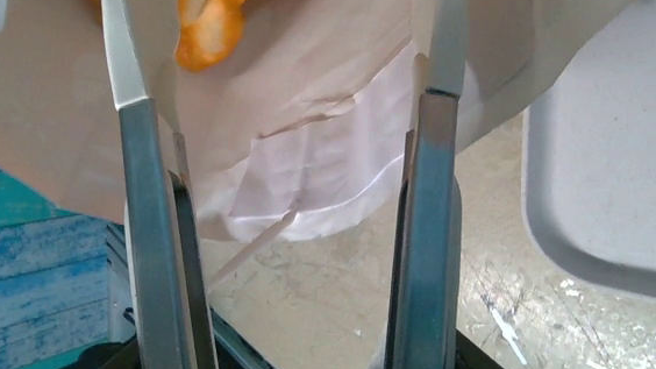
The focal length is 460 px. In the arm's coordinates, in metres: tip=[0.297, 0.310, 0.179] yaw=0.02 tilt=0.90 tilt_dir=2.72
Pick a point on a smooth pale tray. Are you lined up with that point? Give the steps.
Smooth pale tray: pixel (606, 175)
Where the gripper would land if lowered straight down: (580, 220)
Gap right in the image ≈ 0.008 m
Gap up in the image ≈ 0.021 m
Image right, in the arm's axes = (cos(yaw), sin(yaw)) = (cos(0.02), sin(0.02)) = (1.000, 0.020)
Image up, in the arm's axes = (-sin(yaw), cos(yaw)) = (-0.020, 1.000)
Move = gap right × image right + gap up × image up = 0.008 × (1.000, 0.020) + 0.021 × (-0.020, 1.000) = (0.008, 0.021) m
Goal = tip + move = (0.297, 0.310) + (0.008, 0.021) = (0.305, 0.331) m
Length of the move = √(0.008² + 0.021²) = 0.022 m
Lined up (within 0.02 m)? 0.022 ≥ 0.02, so no
